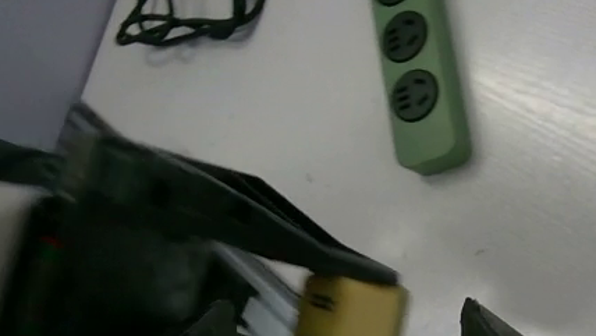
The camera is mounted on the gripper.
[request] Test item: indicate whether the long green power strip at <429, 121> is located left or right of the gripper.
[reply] The lateral correction needed for the long green power strip at <429, 121> is to the right.
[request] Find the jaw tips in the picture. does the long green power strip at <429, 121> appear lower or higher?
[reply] The long green power strip at <429, 121> is higher in the picture.
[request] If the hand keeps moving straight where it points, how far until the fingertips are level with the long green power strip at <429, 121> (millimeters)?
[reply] Counting only the direction the gripper points, the long green power strip at <429, 121> is ahead of the jaw tips by 218mm.
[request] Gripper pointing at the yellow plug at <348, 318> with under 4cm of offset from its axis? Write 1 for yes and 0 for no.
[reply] 0
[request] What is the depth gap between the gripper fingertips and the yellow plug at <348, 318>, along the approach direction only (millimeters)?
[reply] The fingertips would draw even with the yellow plug at <348, 318> after a forward move of 30mm.
